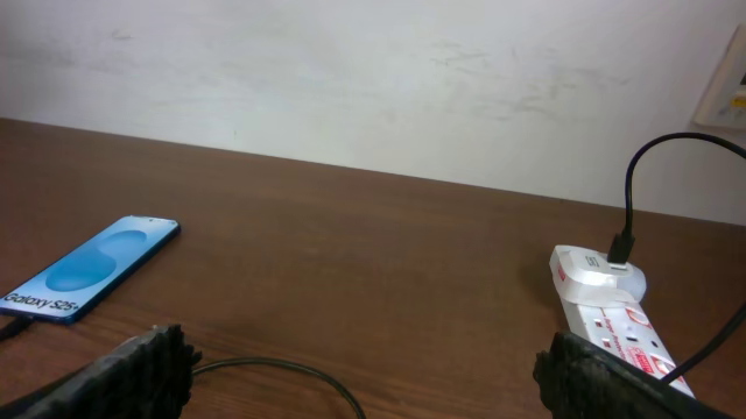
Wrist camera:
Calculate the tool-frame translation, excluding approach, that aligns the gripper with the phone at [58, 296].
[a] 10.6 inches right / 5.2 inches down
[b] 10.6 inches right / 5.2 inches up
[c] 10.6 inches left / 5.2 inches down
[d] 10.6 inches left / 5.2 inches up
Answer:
c
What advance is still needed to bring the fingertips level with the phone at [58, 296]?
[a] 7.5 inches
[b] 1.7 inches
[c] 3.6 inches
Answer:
a
